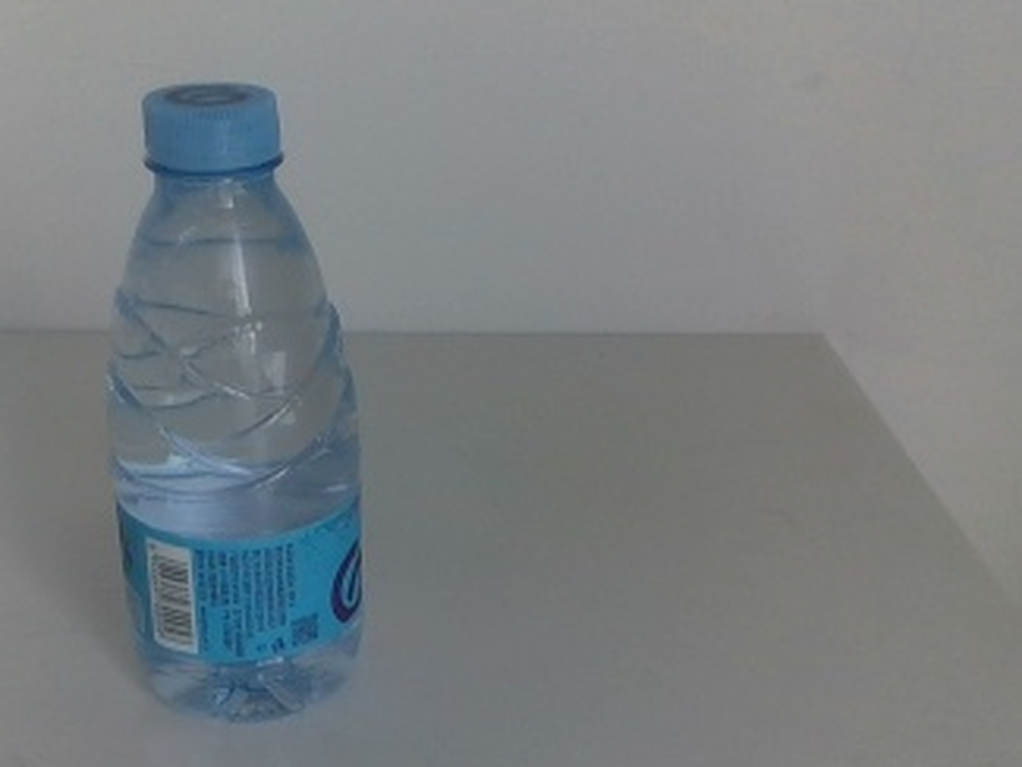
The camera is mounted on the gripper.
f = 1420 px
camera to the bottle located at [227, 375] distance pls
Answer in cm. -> about 35.0 cm
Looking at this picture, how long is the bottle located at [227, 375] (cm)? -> about 16.6 cm
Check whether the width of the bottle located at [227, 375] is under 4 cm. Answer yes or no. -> no
